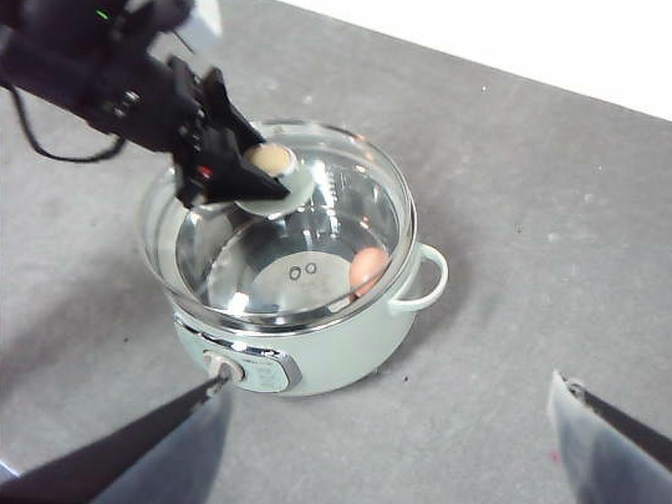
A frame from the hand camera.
Q1. For the small brown egg near 371,259, what's the left/right correction for the gripper? [m] Round it. Count right as positive.
A1. -0.03

Q2. How far is it, along the gripper's heading, from the fingertips to the small brown egg near 371,259? [m] Round it.
A2. 0.41

